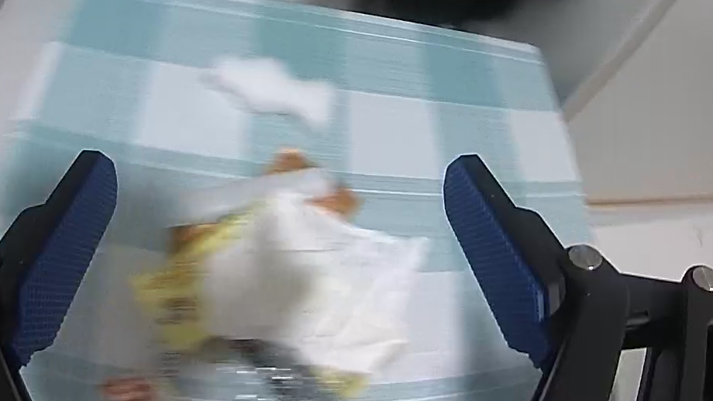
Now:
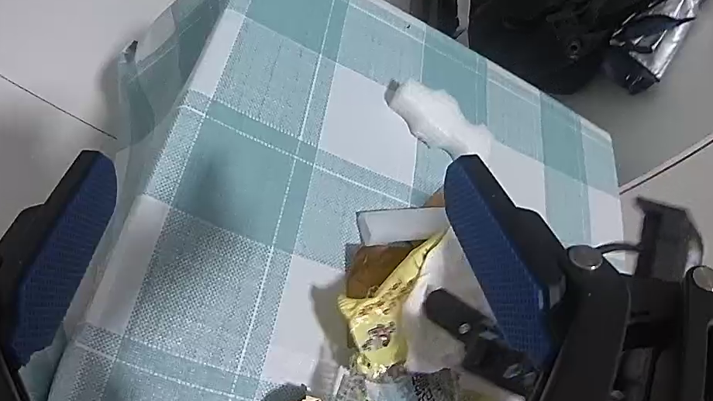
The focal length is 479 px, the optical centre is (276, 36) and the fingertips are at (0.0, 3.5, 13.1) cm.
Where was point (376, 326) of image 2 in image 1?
[175, 299]
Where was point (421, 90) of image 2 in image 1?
[240, 63]
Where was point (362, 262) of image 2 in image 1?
[180, 242]
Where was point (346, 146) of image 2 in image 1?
[165, 135]
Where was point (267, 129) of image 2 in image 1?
[85, 137]
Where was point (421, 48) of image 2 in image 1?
[256, 22]
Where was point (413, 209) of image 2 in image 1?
[242, 181]
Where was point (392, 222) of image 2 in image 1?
[214, 199]
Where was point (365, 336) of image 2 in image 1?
[157, 310]
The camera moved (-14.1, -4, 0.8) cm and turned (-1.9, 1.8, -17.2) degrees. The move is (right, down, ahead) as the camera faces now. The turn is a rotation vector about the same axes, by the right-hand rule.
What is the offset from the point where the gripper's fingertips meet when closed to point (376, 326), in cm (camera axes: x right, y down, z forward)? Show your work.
Same point in image 1: (175, 299)
Lens distortion: too large to triangulate
Depth ≈ 19.7 cm
Right of the camera ≈ 4.8 cm
Down from the camera ≈ 14.0 cm
From the fingertips = (right, down, depth) − fingertips = (4.8, 14.0, 19.7) − (0.0, 3.5, 13.1) = (4.8, 10.5, 6.6) cm
Between the fingers? no
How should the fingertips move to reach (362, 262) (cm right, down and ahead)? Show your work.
Same point in image 1: (180, 242)
Lens distortion: too large to triangulate
Depth ≈ 24.5 cm
Right of the camera ≈ 4.8 cm
Down from the camera ≈ 12.7 cm
From the fingertips = (right, down, depth) − fingertips = (4.8, 12.7, 24.5) − (0.0, 3.5, 13.1) = (4.8, 9.2, 11.4) cm
Between the fingers? no
